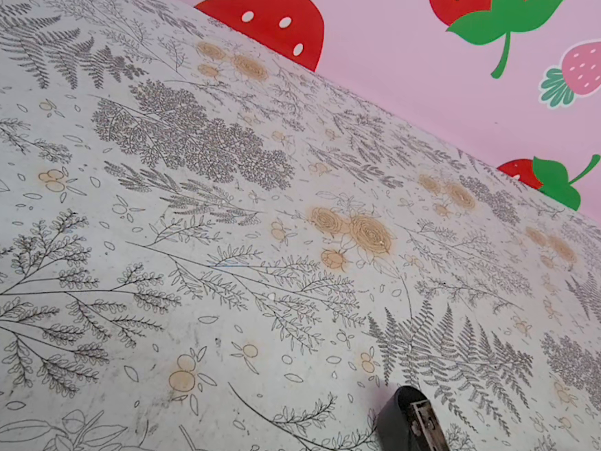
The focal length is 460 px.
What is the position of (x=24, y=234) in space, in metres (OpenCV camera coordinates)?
(-0.147, 0.005, 0.259)

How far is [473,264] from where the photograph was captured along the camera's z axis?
42.3 cm

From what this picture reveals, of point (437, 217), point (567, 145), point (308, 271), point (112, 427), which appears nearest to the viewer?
point (112, 427)

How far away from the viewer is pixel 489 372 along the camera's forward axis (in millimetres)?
333

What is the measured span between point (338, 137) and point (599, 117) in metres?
0.38

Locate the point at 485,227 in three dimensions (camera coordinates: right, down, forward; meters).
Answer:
(0.200, 0.004, 0.479)

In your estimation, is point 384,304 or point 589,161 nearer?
point 384,304

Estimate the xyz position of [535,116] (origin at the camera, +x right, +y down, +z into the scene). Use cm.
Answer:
(31.6, -13.5, 59.9)

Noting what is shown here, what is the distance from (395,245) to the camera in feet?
1.28

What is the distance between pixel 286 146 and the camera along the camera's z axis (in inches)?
16.66

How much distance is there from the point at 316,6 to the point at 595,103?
379 millimetres

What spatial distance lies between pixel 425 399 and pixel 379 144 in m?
0.30

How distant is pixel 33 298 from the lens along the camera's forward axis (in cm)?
23.8

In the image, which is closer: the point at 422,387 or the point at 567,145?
the point at 422,387

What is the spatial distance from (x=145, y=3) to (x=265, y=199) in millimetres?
264

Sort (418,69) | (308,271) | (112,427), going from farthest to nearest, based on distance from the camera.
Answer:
(418,69)
(308,271)
(112,427)

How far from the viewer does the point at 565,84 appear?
571mm

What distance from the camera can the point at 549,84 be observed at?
0.57 m

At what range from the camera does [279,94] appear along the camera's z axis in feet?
1.58

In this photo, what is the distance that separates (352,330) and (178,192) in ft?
0.49

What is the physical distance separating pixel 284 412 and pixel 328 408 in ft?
0.09

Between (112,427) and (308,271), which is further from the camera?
(308,271)

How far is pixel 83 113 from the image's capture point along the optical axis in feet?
1.12
